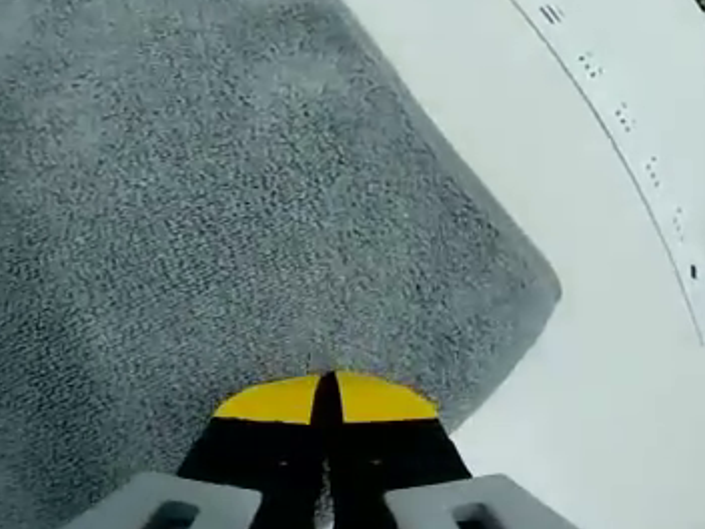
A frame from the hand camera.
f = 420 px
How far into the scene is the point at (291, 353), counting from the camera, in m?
0.123 m.
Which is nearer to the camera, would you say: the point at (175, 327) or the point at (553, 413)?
The point at (175, 327).
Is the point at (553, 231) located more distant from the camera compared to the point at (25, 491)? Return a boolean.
True
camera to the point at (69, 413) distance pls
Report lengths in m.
0.097 m.
